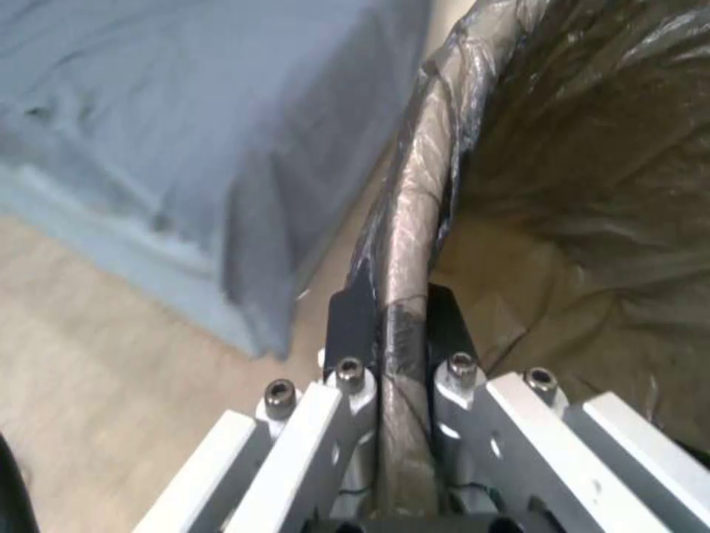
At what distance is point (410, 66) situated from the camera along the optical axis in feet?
2.41

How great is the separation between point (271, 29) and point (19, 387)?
0.60 meters

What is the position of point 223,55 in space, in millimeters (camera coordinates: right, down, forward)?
(-182, -222, 497)

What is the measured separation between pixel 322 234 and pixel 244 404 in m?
0.23

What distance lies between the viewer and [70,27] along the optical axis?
2.034 ft

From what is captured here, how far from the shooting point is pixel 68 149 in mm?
408

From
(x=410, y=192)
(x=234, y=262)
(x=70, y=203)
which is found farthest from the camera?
(x=70, y=203)

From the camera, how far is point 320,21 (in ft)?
1.75

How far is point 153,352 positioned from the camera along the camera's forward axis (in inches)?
24.05

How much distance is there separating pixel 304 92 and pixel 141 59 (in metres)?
0.26

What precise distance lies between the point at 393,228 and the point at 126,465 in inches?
22.22

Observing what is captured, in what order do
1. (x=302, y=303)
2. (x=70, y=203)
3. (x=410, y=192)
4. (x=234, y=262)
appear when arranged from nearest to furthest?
(x=410, y=192), (x=234, y=262), (x=70, y=203), (x=302, y=303)

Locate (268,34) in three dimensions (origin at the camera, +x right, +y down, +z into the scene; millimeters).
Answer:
(-127, -257, 523)

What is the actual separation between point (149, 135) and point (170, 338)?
0.32 m

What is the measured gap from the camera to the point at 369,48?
564mm

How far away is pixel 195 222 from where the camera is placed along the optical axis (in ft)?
1.30

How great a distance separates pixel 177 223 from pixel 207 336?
271 millimetres

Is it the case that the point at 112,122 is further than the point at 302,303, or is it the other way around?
the point at 302,303

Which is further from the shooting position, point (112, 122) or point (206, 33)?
point (206, 33)

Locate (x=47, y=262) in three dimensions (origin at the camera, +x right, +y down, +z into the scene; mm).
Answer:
(-656, -14, 763)

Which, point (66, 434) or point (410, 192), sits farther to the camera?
point (66, 434)

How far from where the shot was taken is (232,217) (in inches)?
15.68

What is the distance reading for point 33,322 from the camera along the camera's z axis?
0.68 meters
